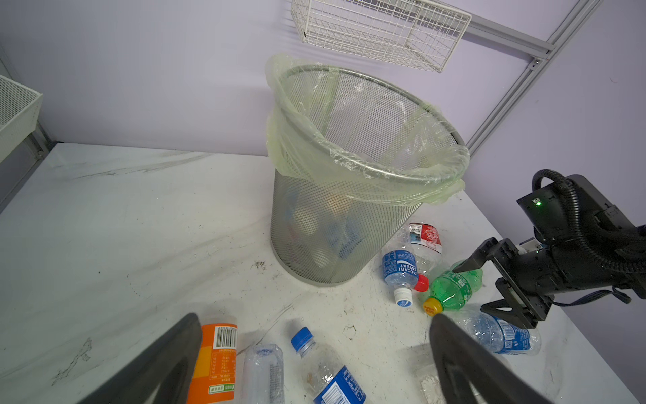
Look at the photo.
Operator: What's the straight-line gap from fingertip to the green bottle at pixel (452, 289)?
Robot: around 43.7 centimetres
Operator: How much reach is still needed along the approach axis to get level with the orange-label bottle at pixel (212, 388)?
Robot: around 7.5 centimetres
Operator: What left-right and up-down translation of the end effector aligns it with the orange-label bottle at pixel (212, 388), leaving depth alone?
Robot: left: 11.8 centimetres / down: 20.3 centimetres
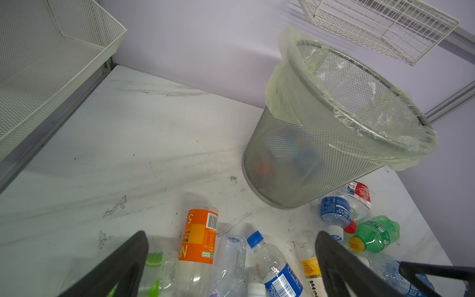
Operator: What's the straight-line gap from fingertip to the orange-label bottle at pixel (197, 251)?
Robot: around 21.2 centimetres
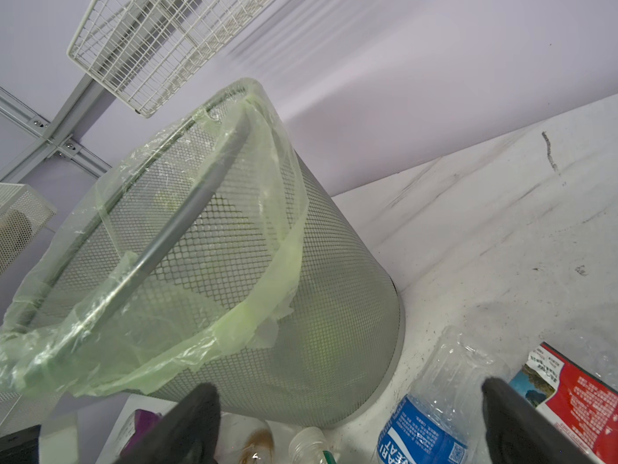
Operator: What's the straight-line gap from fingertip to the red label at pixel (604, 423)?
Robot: around 20.2 centimetres
